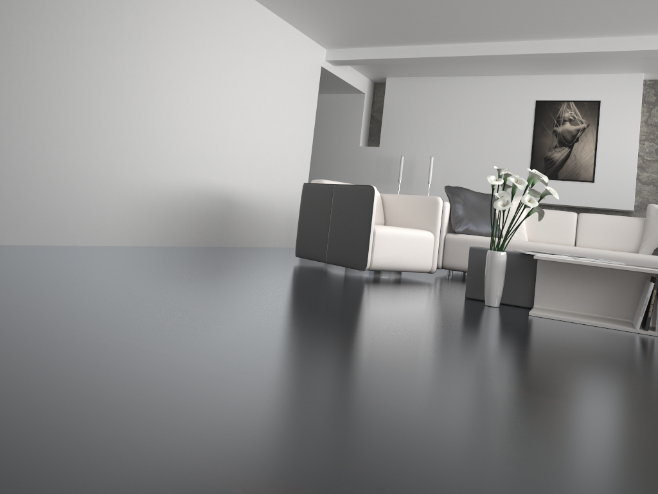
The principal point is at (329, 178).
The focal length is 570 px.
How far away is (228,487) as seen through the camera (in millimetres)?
798

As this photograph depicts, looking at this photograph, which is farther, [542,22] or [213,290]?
[542,22]

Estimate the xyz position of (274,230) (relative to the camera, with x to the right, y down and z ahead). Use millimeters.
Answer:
(-616, 577, 6342)

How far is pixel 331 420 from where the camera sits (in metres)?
1.11

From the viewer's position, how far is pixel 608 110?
6815 millimetres

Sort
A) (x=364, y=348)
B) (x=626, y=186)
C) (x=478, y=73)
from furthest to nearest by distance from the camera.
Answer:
(x=478, y=73), (x=626, y=186), (x=364, y=348)

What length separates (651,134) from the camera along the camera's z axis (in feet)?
22.4

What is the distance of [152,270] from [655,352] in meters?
2.44

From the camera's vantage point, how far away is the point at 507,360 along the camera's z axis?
72.0 inches

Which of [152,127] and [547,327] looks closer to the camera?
[547,327]

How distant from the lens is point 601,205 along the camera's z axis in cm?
674

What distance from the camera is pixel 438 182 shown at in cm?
766

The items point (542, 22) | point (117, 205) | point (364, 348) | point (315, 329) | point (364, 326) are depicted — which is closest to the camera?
point (364, 348)

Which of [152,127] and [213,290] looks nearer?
[213,290]

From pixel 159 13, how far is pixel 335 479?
4.37m

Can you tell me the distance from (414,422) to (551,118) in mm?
6622

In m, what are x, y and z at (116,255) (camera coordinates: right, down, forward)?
(-1.39, 0.50, 3.71)

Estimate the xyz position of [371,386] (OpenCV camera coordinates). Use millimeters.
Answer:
(102, 501, 1369)

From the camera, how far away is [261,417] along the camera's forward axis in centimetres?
108

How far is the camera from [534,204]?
117 inches

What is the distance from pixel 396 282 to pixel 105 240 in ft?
7.18

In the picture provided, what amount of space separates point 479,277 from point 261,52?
11.6 ft

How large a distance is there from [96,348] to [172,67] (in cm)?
367
